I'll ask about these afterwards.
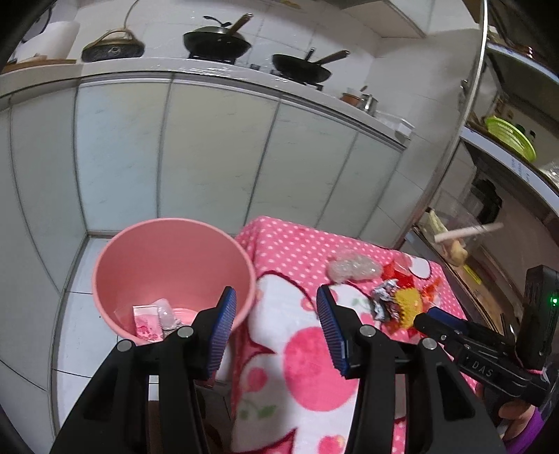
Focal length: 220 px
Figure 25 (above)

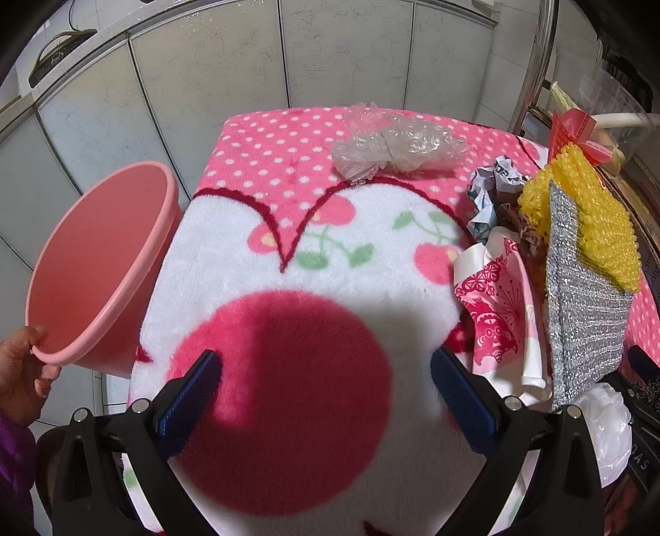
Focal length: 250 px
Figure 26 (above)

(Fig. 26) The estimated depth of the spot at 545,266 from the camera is 8.5 centimetres.
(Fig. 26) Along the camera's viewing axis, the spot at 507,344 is 9.8 centimetres out.
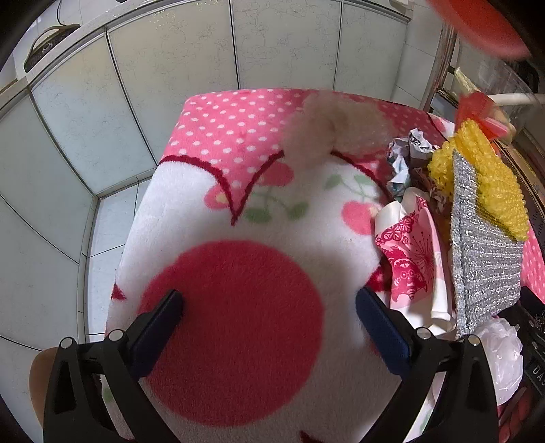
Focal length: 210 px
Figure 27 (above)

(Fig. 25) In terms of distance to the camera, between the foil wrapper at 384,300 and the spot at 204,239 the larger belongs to the spot at 204,239.
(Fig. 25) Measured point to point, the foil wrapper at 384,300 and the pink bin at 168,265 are 36.8 centimetres apart.
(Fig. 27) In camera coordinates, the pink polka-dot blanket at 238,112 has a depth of 20.1 centimetres.
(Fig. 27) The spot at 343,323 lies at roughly 10.2 centimetres from the camera.
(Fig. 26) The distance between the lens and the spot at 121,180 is 20.5 centimetres.
